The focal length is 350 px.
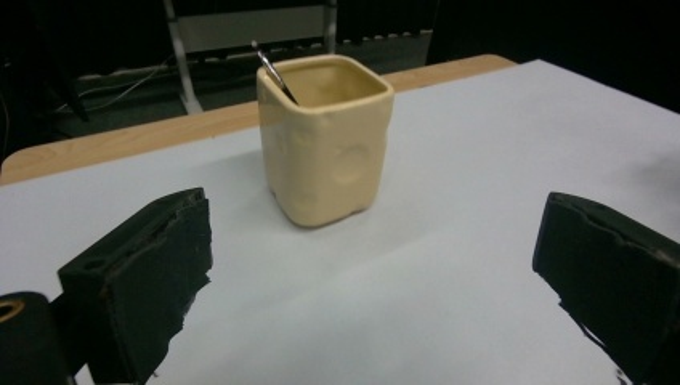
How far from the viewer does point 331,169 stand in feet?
0.81

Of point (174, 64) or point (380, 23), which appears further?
point (380, 23)

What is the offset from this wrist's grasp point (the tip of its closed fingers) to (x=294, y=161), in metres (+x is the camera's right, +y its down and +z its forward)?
(-0.041, -0.029, 0.128)

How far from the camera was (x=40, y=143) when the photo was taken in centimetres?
122.0

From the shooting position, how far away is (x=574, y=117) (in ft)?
1.54

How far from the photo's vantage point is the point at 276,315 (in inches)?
9.09

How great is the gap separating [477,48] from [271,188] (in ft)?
4.83

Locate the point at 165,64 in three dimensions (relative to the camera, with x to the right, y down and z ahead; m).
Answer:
(-0.955, -0.701, 1.897)

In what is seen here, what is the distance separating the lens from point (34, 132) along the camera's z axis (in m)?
1.18

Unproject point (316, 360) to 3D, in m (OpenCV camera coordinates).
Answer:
(-0.014, 0.102, 0.211)

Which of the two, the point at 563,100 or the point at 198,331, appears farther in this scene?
the point at 563,100

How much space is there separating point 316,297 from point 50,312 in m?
0.20

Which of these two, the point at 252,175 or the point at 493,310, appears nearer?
the point at 493,310

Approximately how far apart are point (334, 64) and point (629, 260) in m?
0.26

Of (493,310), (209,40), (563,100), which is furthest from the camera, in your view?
(209,40)

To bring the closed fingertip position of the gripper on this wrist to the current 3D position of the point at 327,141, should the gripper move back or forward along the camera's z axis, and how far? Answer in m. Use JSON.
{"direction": "forward", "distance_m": 0.117}

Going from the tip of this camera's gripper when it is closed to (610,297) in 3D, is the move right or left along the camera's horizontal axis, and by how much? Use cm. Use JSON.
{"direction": "right", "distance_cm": 4.6}

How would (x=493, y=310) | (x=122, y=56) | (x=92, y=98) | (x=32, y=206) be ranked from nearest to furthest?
(x=493, y=310) < (x=32, y=206) < (x=92, y=98) < (x=122, y=56)

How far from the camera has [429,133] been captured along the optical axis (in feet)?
1.37

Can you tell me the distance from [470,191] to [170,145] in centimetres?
33.0

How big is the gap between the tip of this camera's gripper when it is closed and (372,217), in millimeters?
193

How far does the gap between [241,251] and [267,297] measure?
4.7 centimetres

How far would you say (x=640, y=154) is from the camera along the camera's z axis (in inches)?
16.17

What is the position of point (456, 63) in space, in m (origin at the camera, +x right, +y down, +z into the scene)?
(0.217, -0.243, 0.650)

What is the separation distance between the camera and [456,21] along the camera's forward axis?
4.750 feet

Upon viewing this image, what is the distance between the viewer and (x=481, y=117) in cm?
45.5
